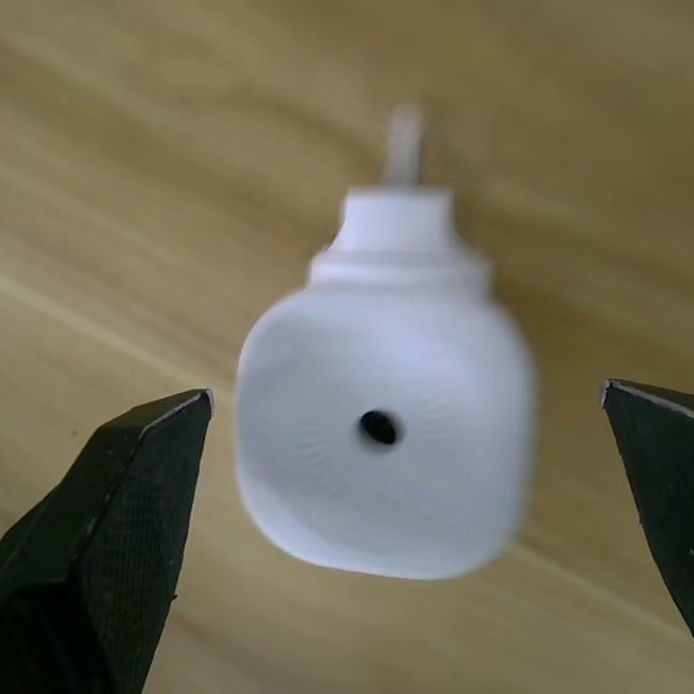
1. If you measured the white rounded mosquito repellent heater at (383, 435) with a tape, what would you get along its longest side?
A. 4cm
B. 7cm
B
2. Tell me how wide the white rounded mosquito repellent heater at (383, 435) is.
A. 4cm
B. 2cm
A
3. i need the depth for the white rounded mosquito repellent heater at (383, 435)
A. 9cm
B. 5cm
A
